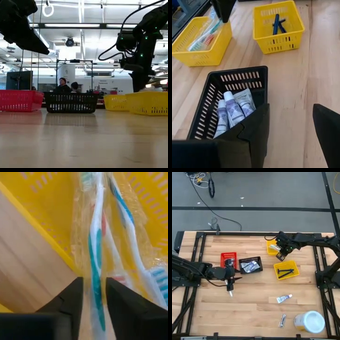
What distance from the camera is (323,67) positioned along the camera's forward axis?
1.006 ft

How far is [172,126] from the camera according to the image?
309 millimetres

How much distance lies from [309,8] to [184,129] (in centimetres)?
47.4

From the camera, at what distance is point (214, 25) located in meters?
0.411

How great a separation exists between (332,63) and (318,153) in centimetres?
19.2

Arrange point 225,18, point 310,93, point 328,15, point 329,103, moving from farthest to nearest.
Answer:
point 328,15
point 225,18
point 310,93
point 329,103

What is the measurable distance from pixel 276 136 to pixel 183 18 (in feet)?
9.565

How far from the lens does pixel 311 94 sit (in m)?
0.274

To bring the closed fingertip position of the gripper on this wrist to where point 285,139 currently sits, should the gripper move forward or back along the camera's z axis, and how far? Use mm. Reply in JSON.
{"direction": "forward", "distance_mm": 130}

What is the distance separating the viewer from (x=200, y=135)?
0.240 meters

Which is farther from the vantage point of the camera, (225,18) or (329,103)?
(225,18)

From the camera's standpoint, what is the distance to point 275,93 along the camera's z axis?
11.68 inches

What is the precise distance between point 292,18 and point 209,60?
0.246 metres

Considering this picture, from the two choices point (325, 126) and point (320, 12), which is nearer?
point (325, 126)

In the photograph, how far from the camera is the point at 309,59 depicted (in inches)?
13.05

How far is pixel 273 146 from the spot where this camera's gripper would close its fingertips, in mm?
151

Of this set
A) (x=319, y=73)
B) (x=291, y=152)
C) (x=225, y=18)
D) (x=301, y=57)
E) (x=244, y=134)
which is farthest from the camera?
(x=225, y=18)

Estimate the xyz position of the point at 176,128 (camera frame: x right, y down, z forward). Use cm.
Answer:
(-14.6, 8.3, 30.3)

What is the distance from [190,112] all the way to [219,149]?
30.8 cm

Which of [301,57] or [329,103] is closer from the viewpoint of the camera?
[329,103]

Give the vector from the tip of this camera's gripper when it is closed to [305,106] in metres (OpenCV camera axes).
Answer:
(0.063, 0.021, 0.156)

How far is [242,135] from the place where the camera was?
0.064m

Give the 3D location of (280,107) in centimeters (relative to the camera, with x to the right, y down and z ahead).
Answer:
(4.6, 4.4, 27.4)

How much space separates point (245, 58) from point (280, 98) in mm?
154

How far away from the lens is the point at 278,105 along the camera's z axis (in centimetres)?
27.9

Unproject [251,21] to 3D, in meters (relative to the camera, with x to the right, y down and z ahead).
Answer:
(-0.011, -0.200, 0.490)

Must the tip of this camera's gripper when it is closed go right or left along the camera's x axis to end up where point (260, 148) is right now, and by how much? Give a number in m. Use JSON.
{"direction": "left", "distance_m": 0.024}
